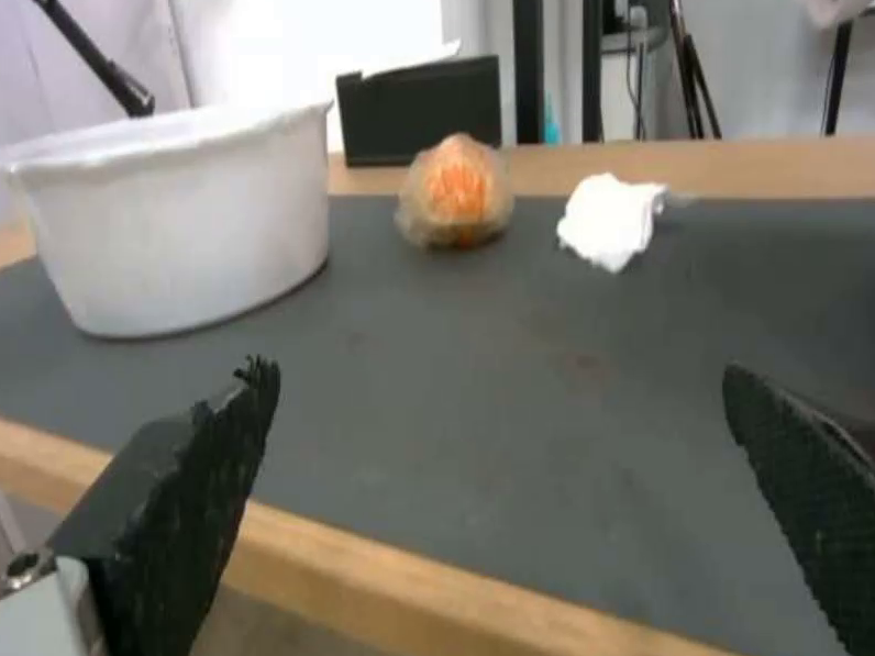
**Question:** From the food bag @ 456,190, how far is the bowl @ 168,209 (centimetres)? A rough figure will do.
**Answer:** Around 19 cm, point to point.

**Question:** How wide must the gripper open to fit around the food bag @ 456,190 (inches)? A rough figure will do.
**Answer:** Approximately 3 in.

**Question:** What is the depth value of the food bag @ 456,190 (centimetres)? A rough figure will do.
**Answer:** The camera is 40 cm from the food bag @ 456,190.

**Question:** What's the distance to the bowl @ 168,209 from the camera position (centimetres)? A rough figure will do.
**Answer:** 31 cm, roughly.

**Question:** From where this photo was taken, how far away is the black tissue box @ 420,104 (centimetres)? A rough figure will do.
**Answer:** The black tissue box @ 420,104 sits about 69 cm away.

